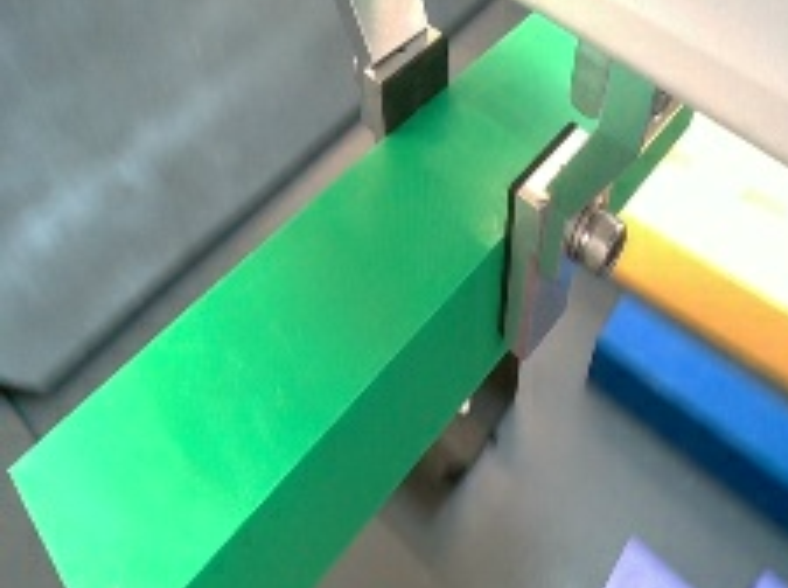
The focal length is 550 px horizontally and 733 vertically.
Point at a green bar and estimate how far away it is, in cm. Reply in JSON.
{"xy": [201, 495], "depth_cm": 8.5}
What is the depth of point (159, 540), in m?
0.082
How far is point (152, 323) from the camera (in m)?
0.422
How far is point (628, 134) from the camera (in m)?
0.096
